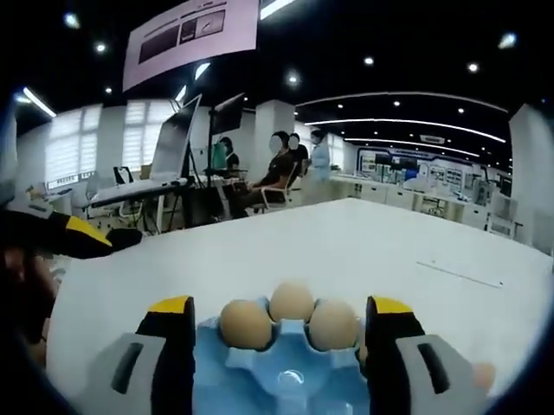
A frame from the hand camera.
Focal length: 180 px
- is the camera less than 1 m away from point column 139, row 129
- no
- What depth would a depth sensor at the camera report for point column 149, row 118? Give it in m.
- 2.9 m
- I need the actual distance from point column 139, row 129 to point column 293, row 209, not the on-screen one. Give it in m.
- 4.3 m
- Tell me which of point column 216, row 63 and point column 308, row 226 sits nearer to the lens.
- point column 308, row 226
- Compute the depth of point column 332, row 225 in camera coordinates. Give it in m.
- 0.5 m
- i need the depth for point column 362, row 143
Give it in m.
- 5.5 m
- need distance point column 149, row 118 to point column 216, row 63
Give it in m.
- 1.9 m
- Depth to point column 293, row 209, please. Give it in m.
- 0.7 m
